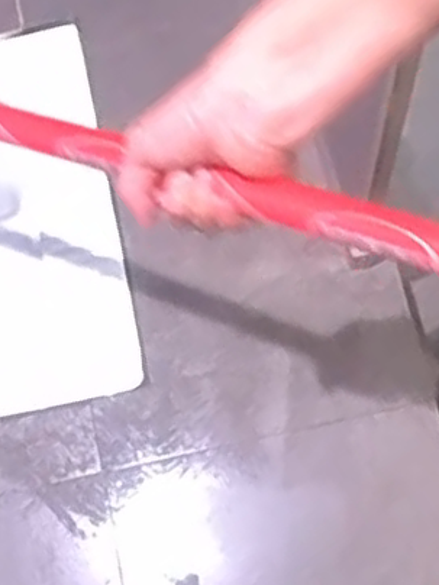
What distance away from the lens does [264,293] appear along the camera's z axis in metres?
1.15

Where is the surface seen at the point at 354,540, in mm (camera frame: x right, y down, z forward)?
(157, 290, 1044)

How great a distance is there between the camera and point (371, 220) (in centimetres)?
46.7

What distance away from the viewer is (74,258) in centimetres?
117.5

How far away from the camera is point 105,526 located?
1066mm

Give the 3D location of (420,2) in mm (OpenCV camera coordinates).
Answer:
(92, -133, 420)

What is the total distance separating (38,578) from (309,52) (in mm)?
815

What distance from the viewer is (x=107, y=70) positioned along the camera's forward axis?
1320 millimetres

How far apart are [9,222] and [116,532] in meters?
0.54

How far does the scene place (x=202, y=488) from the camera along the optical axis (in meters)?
1.07

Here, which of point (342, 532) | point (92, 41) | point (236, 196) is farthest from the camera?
point (92, 41)

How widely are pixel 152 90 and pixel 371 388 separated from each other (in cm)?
56.1

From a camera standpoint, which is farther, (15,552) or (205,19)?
(205,19)

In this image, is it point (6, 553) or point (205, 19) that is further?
point (205, 19)

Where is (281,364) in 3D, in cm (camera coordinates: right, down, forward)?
(7.7, 8.9, 111.1)

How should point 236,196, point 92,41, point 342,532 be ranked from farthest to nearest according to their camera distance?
1. point 92,41
2. point 342,532
3. point 236,196

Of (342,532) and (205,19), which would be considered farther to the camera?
(205,19)

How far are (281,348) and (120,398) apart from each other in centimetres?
21.0

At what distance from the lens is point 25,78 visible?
1.30m

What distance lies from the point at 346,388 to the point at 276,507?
0.17 meters

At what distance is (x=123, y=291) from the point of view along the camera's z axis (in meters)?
1.16

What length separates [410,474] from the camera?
1057 millimetres

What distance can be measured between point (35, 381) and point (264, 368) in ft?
0.96
